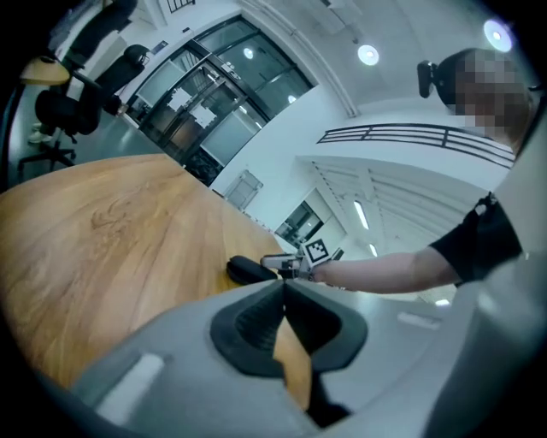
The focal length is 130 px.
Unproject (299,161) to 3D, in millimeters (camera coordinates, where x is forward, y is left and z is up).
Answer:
(3249, -514, 1487)

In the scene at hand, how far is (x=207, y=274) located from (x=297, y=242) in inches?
177.67

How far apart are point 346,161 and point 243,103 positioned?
9.189 feet

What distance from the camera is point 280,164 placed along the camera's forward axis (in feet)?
10.343

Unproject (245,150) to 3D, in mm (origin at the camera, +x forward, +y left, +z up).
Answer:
(2811, 817, 1572)

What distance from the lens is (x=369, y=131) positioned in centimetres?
189.8

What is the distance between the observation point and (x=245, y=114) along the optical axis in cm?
264.5

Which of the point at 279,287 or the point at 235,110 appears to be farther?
the point at 235,110

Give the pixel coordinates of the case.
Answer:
(249,271)

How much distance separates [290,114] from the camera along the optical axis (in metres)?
2.709

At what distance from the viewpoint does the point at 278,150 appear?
299.6cm

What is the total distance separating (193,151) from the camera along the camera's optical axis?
2.608 m

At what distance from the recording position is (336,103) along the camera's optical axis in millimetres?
2806

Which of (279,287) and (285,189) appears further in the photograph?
(285,189)

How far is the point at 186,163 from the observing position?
2.454m

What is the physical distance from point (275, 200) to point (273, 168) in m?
0.860

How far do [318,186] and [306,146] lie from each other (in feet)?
3.997
